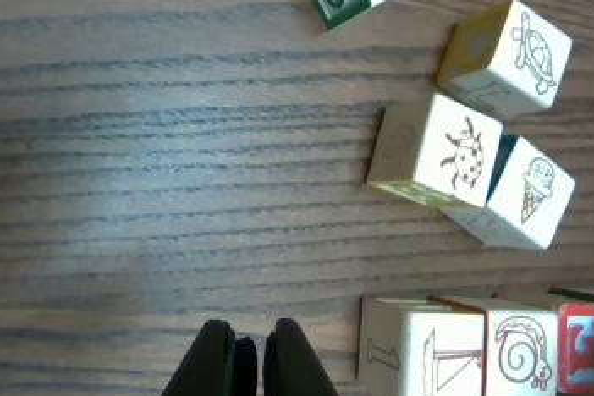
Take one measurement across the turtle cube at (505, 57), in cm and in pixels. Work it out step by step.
Physical size ≈ 4.2 cm
Opposite edges: (451, 36), (561, 80)
Size in pixels = √((561 - 451)² + (80 - 36)²) = 118 px
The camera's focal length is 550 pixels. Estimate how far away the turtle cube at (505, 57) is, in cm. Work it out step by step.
Depth = focal length · physical size / size in pixels = 550 · 4.2 / 118 = 19.6 cm
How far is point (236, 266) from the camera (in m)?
0.18
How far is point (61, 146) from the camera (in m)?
0.17
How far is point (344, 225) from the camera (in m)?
0.20
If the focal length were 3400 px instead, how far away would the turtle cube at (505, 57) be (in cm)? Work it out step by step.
Depth = focal length · physical size / size in pixels = 3400 · 4.2 / 118 = 121.0 cm
